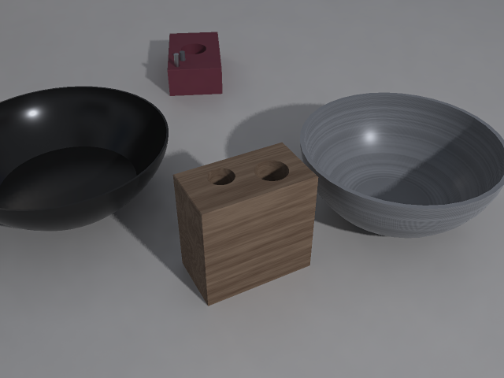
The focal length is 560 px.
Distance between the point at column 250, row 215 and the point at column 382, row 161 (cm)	16.2
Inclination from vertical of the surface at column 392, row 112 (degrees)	19
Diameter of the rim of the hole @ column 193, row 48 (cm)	2.4
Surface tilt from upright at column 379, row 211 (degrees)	10
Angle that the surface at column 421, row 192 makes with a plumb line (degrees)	87
